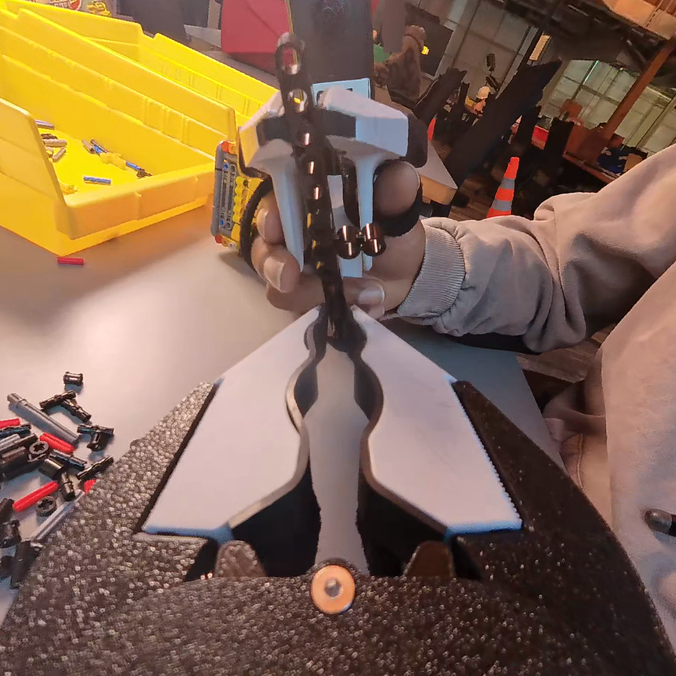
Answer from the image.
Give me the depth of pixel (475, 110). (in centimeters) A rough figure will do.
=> about 503 cm
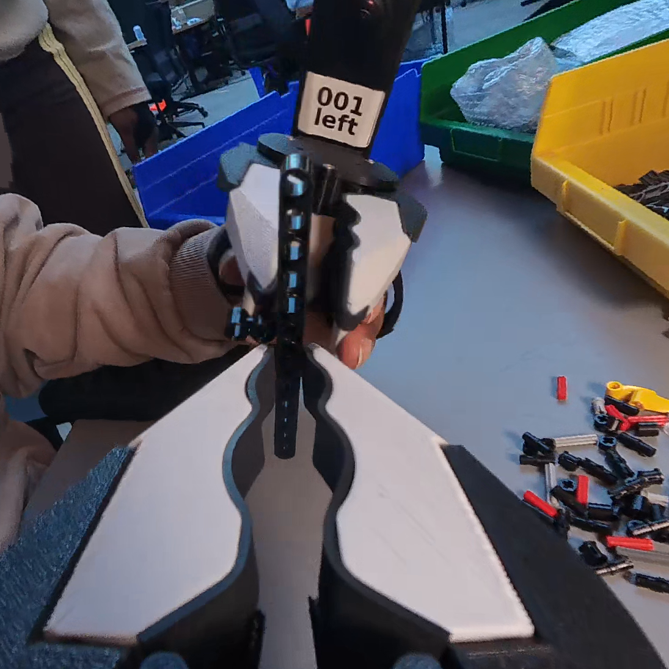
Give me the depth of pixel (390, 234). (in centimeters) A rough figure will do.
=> about 20 cm
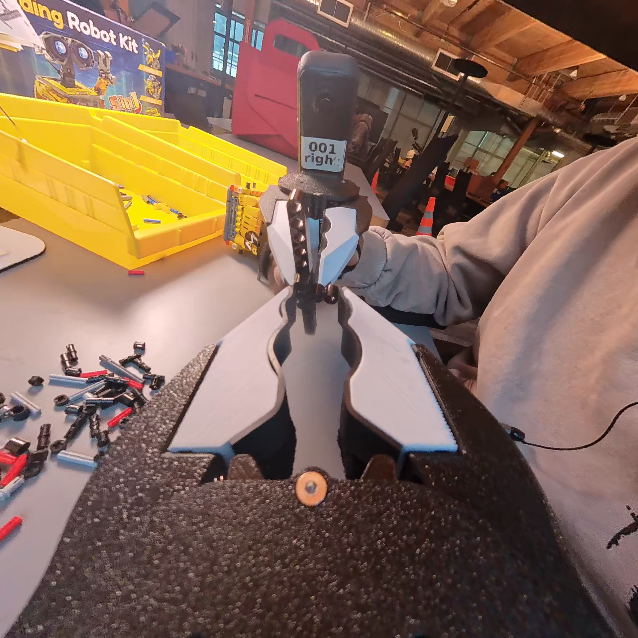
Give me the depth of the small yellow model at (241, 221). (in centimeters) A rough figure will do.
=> about 39 cm
